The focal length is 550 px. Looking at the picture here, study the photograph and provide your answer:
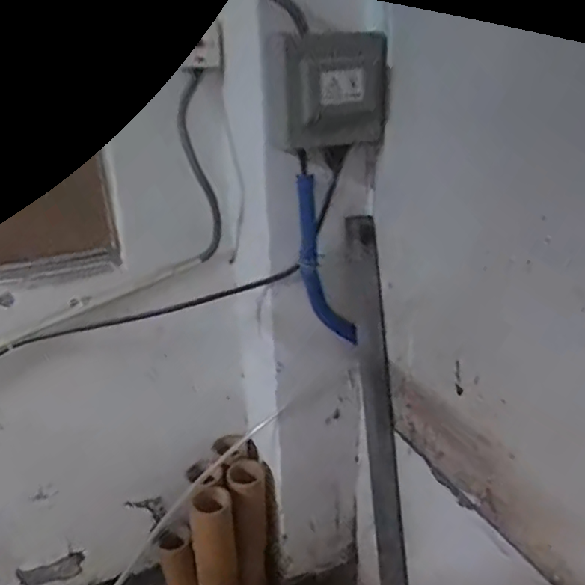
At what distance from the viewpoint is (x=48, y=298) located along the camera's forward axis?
3.790ft

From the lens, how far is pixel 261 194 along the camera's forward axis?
110.4 cm

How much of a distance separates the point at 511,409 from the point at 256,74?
735 mm

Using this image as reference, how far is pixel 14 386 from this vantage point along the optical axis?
1254 millimetres

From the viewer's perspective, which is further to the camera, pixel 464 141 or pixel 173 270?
pixel 173 270

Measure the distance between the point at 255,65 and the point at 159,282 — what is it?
1.701 ft

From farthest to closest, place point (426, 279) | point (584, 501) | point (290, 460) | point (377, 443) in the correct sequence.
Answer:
point (290, 460) → point (377, 443) → point (426, 279) → point (584, 501)

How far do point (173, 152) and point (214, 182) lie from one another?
7.52 inches

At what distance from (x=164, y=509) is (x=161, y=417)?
23.7cm

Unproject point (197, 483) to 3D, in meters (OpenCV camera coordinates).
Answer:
(-0.219, 0.442, 1.266)

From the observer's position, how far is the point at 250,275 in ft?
3.938

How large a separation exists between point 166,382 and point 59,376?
25.0 cm

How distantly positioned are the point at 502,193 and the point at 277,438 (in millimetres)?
790

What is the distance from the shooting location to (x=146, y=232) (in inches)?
47.47

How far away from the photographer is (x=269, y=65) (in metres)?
0.973

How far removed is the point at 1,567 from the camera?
1270 millimetres

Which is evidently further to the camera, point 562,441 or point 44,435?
point 44,435

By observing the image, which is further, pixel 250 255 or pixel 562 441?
pixel 250 255

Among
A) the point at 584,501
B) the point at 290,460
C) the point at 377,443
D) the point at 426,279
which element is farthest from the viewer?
the point at 290,460

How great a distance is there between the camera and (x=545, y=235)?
0.676 m

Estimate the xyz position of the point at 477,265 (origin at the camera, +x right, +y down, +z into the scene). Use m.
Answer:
(0.293, -0.043, 0.868)

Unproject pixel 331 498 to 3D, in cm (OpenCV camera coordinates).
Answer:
(9.5, 50.7, 134.7)

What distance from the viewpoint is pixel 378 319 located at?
114.1 centimetres
